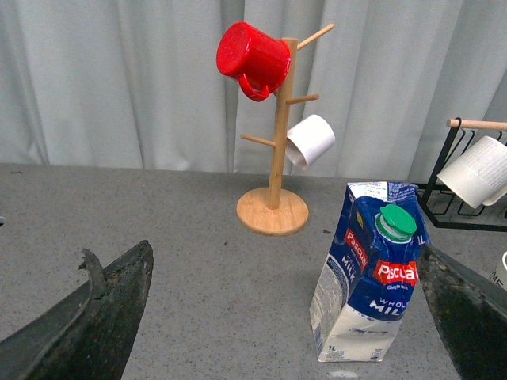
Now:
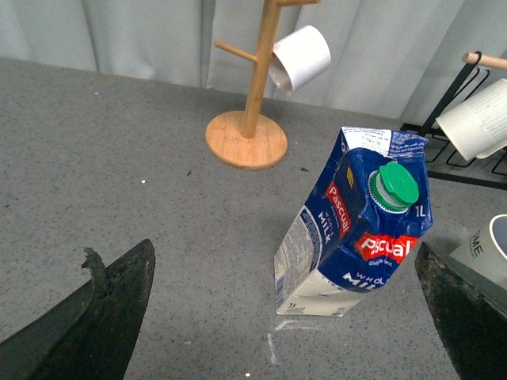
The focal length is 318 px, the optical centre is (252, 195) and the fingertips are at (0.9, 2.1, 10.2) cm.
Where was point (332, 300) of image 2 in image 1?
[367, 339]
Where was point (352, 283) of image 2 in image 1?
[378, 310]
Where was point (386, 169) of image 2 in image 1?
[386, 209]
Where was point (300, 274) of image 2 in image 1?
[334, 315]
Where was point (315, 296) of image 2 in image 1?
[351, 334]
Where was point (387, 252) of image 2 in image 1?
[402, 278]
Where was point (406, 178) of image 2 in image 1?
[403, 214]
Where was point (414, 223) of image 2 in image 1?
[418, 250]
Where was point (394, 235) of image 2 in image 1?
[404, 262]
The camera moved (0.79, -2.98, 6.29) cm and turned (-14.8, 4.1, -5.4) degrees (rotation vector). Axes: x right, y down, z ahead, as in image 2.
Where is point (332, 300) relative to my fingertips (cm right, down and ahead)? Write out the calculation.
In image 1: (367, 339)
Lens distortion: small
Without the rotation = (367, 339) rotated by (14.8, -4.1, 5.4) degrees = (325, 255)
Shift in y = 255 - 300 = -45 px
Pixels from centre = 255 - 195 = 60 px
Depth = (focal length * move down - pixels from centre * move ahead) / shift = (318 * (-2.98) - 60 * 6.29) / (-45) = (-947.64 - 377.4) / (-45) = -1325.04 / (-45) = 29.4 cm
Right of the camera = (x - centre x) * depth / focal length = (332 - 252) * 29.4 / 318 = 7.4 cm
Down from the camera = (y - centre y) * depth / focal length = (300 - 195) * 29.4 / 318 = 9.7 cm
Offset = (right, down, depth) - fingertips = (7.4, 9.7, 29.4) - (0.9, 2.1, 10.2) = (6.5, 7.6, 19.2) cm
Between the fingers? no
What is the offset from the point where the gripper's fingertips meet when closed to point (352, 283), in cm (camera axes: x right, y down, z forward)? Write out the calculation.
In image 1: (378, 310)
Lens distortion: small
Without the rotation = (378, 310) rotated by (14.8, -4.1, 5.4) degrees = (339, 231)
Shift in y = 231 - 283 = -52 px
Pixels from centre = 231 - 195 = 36 px
Depth = (focal length * move down - pixels from centre * move ahead) / shift = (318 * (-2.98) - 36 * 6.29) / (-52) = (-947.64 - 226.44) / (-52) = -1174.08 / (-52) = 22.6 cm
Right of the camera = (x - centre x) * depth / focal length = (352 - 252) * 22.6 / 318 = 7.1 cm
Down from the camera = (y - centre y) * depth / focal length = (283 - 195) * 22.6 / 318 = 6.3 cm
Offset = (right, down, depth) - fingertips = (7.1, 6.3, 22.6) - (0.9, 2.1, 10.2) = (6.2, 4.2, 12.4) cm
Between the fingers? no
